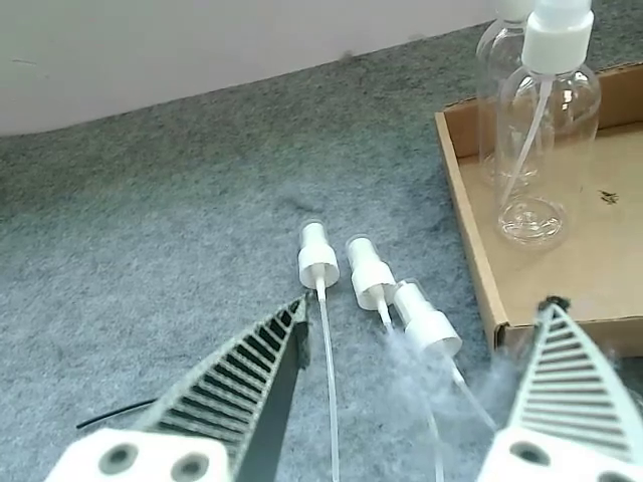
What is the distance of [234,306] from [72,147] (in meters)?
0.295

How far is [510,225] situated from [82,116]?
43.6cm

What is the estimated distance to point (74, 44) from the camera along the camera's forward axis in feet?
1.379

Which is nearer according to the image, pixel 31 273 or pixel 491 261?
pixel 491 261

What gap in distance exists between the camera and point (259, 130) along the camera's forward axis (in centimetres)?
38.5

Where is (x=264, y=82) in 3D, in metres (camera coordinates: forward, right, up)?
(0.433, -0.053, 0.150)

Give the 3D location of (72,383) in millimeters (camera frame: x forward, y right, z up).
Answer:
(269, -146, -84)

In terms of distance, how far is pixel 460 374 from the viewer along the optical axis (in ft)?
0.680

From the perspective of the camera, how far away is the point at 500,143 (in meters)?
0.209

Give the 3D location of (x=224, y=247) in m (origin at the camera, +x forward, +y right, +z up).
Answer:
(0.307, -0.065, -0.005)

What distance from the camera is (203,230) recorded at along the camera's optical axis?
0.324m

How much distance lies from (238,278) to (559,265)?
181mm

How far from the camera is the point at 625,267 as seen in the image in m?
0.221

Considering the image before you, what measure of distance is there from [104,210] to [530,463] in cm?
37.1

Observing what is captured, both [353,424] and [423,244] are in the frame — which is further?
[423,244]

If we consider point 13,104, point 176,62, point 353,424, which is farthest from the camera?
point 13,104

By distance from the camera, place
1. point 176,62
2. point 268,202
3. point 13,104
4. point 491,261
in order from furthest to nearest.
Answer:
point 13,104 > point 176,62 > point 268,202 > point 491,261

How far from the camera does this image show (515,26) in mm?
205

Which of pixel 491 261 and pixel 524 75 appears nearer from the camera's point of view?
pixel 524 75

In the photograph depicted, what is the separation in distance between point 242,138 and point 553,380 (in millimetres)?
335

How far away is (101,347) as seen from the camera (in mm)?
280

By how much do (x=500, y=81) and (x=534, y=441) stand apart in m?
0.194

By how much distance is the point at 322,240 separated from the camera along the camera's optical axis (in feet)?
0.873
